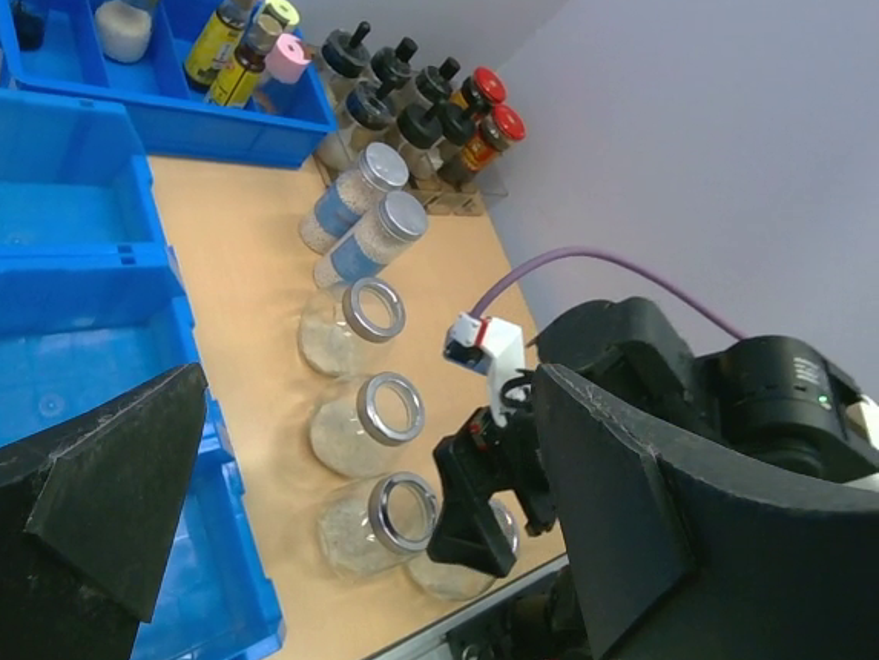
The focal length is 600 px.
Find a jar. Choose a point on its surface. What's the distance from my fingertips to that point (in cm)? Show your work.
Where the fingertips would meet: at (368, 376), depth ~ 14.9 cm
Jar: at (376, 524), depth ~ 49.1 cm
Forward = object depth - fingertip depth = 49.1 - 14.9 = 34.2 cm
Right of the fingertips ~ -0.7 cm
Down from the fingertips ~ 15.8 cm
Total distance = sqrt(forward**2 + right**2 + down**2) = sqrt(34.2**2 + (-0.7)**2 + 15.8**2) = 37.7 cm
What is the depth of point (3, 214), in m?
0.51
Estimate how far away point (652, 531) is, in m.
0.09
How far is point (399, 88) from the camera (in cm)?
83.1
